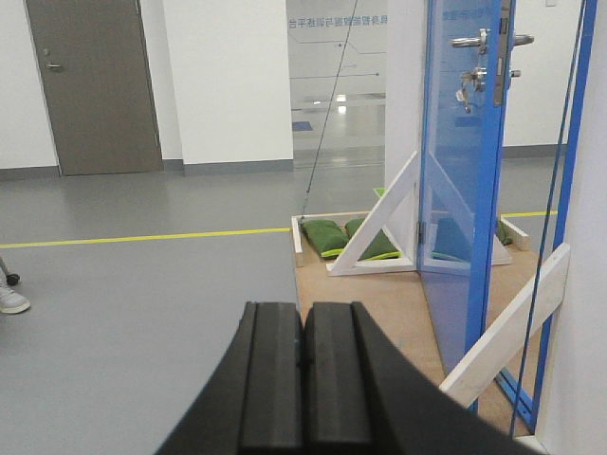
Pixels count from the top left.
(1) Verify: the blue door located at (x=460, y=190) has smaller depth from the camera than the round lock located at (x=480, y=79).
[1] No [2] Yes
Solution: 1
